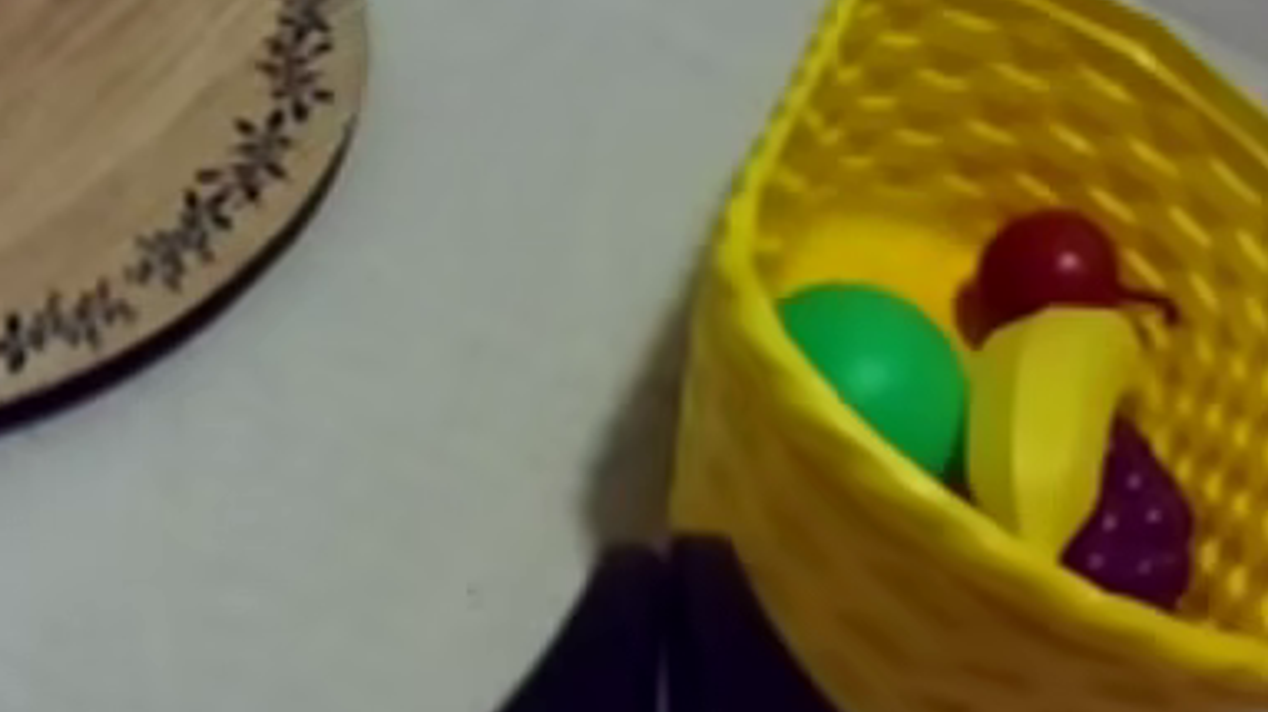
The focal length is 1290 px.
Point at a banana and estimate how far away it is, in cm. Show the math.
Pixel: (1047, 418)
Opposite edges: (970, 398), (1106, 441)
Size in pixels = √((1106 - 970)² + (441 - 398)²) = 143 px
Physical size ≈ 3.5 cm
Distance from the camera = focal length × physical size / size in pixels = 1290 × 3.5 / 143 = 31.6 cm
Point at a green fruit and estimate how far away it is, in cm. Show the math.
Pixel: (882, 365)
Opposite edges: (814, 286), (962, 434)
Size in pixels = √((962 - 814)² + (434 - 286)²) = 209 px
Physical size ≈ 5.0 cm
Distance from the camera = focal length × physical size / size in pixels = 1290 × 5.0 / 209 = 30.9 cm
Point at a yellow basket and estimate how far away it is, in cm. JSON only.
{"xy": [991, 637], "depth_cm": 22.3}
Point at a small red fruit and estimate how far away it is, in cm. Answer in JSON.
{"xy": [1047, 259], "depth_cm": 37.0}
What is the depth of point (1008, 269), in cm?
37.5
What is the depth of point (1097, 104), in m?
0.381
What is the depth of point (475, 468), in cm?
30.8
